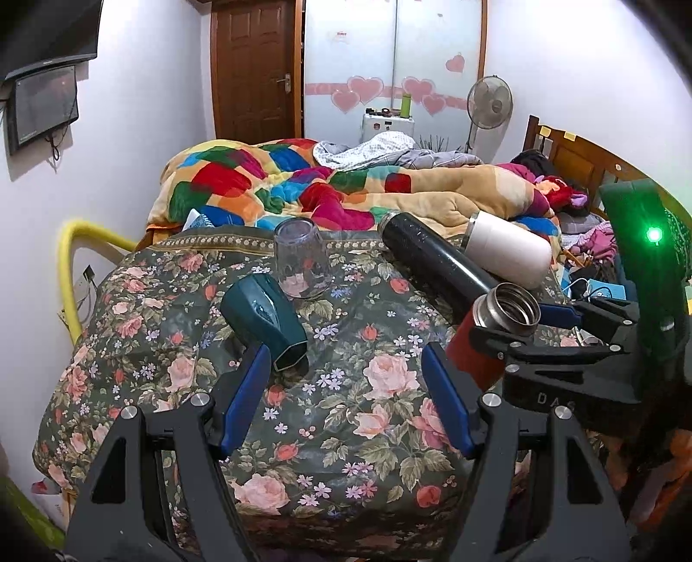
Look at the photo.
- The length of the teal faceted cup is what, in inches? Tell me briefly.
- Somewhere around 4.0 inches.
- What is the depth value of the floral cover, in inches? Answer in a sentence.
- I'd say 8.3 inches.
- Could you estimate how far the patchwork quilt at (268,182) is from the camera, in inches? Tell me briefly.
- 31.4 inches from the camera.
